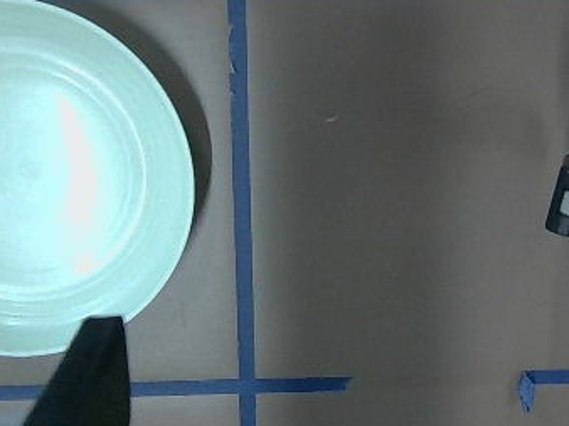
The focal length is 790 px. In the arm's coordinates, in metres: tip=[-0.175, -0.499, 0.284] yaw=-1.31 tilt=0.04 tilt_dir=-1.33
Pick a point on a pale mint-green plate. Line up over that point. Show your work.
Pale mint-green plate: pixel (9, 172)
Where the gripper would land: (314, 108)
Offset right in the image ≈ -0.172 m
Offset up in the image ≈ -0.032 m
Image right, in the arm's axes = (cos(yaw), sin(yaw)) = (cos(-1.31), sin(-1.31)) = (0.258, -0.966)
Image up, in the arm's axes = (-sin(yaw), cos(yaw)) = (0.966, 0.258)
Move = offset right × image right + offset up × image up = -0.172 × (0.258, -0.966) + (-0.032) × (0.966, 0.258) = (-0.075, 0.158) m
New position = tip + move = (-0.175, -0.499) + (-0.075, 0.158) = (-0.250, -0.341) m
Distance to move = √((-0.075)² + 0.158²) = 0.175 m
Already lined up (within 0.02 m)? 0.175 ≥ 0.02, so no
